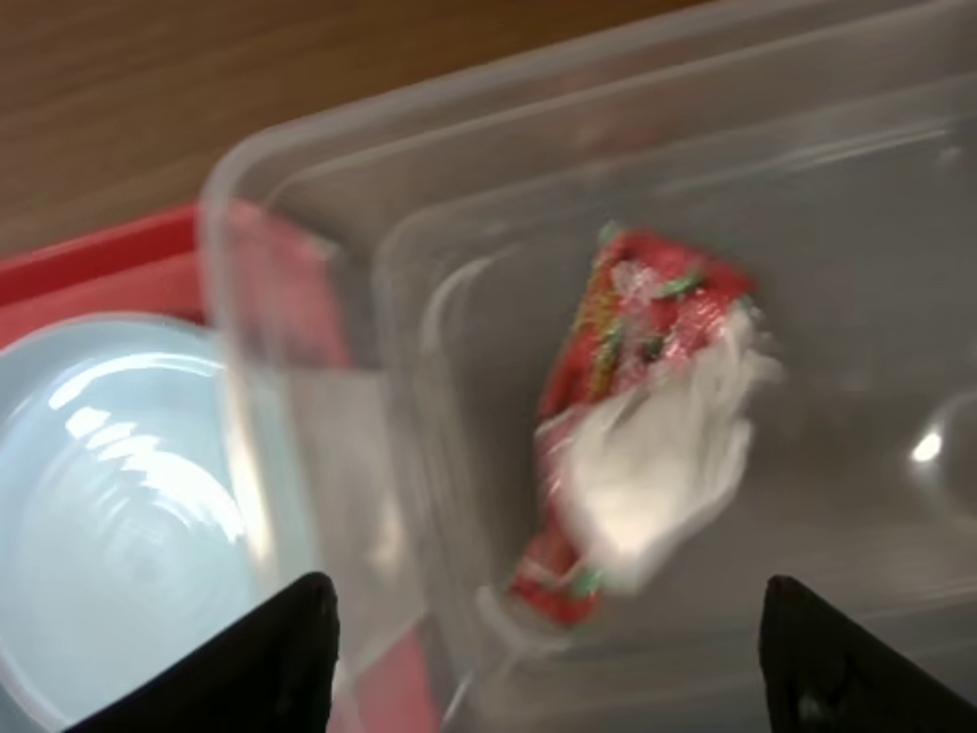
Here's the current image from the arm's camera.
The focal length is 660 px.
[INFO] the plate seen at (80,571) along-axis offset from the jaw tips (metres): 0.126
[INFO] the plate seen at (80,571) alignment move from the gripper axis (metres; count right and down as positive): -0.184, 0.109
